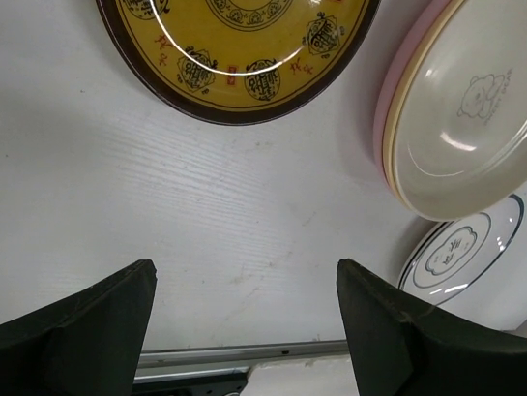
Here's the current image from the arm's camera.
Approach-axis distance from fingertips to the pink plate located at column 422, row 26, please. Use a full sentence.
Along where the gripper points, the separation between its tips and the pink plate located at column 422, row 26 is 15.0 centimeters.
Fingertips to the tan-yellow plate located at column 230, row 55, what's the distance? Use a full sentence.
From the fingertips, the distance to the tan-yellow plate located at column 230, row 55 comes to 12.1 centimeters.
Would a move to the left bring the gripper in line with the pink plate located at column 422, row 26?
Nope
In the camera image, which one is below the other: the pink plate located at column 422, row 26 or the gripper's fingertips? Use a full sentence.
In the camera image, the gripper's fingertips are below the pink plate located at column 422, row 26.
